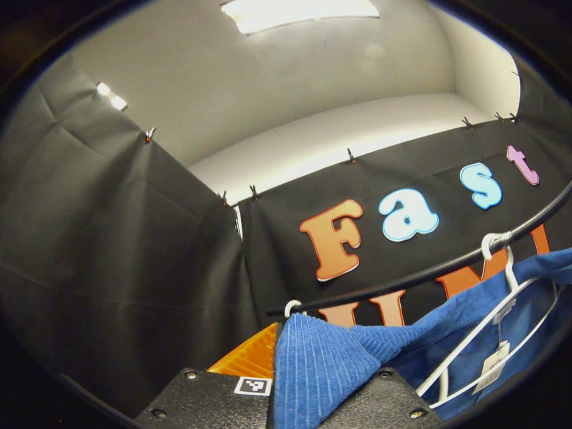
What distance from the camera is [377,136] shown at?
1.490 metres

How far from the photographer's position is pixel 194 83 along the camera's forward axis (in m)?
1.301

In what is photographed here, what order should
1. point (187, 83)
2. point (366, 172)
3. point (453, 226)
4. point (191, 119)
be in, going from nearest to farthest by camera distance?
point (453, 226) < point (366, 172) < point (187, 83) < point (191, 119)

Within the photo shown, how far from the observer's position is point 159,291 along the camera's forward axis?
40.6 centimetres

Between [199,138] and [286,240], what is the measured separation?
66.43 inches

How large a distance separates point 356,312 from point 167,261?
0.616m

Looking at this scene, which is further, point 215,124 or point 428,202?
point 215,124

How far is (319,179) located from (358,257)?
43.0cm

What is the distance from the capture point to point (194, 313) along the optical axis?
47.1cm

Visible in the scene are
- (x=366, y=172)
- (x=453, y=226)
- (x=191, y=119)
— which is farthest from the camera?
(x=191, y=119)

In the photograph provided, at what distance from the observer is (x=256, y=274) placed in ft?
2.642

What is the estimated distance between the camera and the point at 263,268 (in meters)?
0.807

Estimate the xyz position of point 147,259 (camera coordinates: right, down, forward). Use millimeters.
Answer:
(-347, 124, 416)

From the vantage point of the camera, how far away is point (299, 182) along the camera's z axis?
0.948 metres

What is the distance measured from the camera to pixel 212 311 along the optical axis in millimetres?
542

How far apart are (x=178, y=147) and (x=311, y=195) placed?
5.718 ft

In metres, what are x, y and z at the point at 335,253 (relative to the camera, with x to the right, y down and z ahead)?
(0.179, 0.159, 0.710)

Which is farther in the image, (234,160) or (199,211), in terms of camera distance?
(234,160)

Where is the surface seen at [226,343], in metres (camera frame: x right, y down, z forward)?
(-0.191, 0.456, 0.506)

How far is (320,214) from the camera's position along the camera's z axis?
81.1cm

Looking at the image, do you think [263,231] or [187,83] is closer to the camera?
[263,231]

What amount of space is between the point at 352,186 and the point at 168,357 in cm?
91.3

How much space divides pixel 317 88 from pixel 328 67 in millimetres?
287
